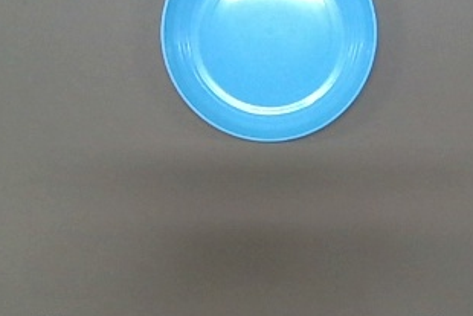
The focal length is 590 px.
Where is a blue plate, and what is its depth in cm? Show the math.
Location: (269, 17)
Edge pixels: (162, 33), (376, 33)
Apparent span = 376 - 162 = 214 px
Real span ≈ 19.6 cm
Distance = focal length * real span / apparent span = 590 * 19.6 / 214 = 54.0 cm
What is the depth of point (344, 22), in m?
0.56
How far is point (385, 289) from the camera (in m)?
0.59
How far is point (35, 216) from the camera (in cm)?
58.8
